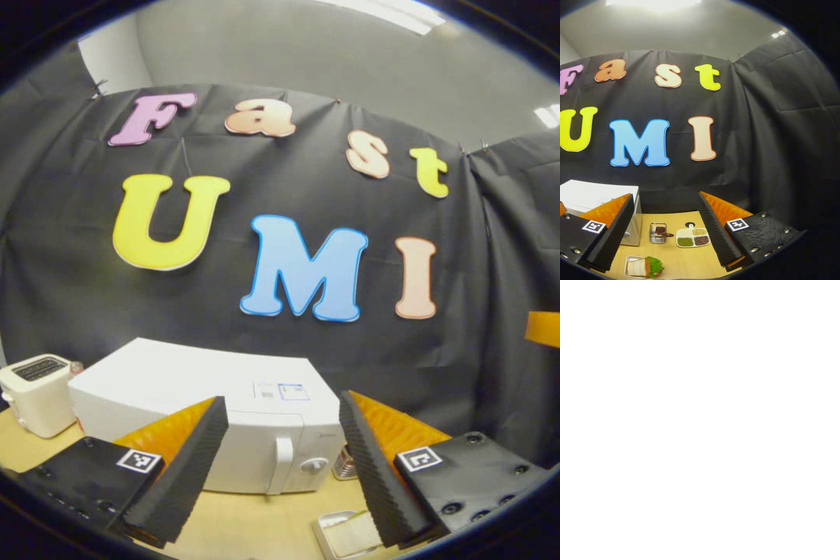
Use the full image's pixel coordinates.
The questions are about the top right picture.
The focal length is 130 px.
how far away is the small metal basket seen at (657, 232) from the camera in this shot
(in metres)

Approximately 0.353 metres.

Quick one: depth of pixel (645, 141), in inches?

Depth: 25.1 inches.

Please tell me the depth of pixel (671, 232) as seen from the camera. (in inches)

Its depth is about 17.1 inches.

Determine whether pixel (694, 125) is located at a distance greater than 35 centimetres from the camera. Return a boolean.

true

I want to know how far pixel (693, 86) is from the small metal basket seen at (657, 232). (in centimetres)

About 95.7 centimetres.

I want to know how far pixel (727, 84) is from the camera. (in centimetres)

Looks like 89.1 centimetres.

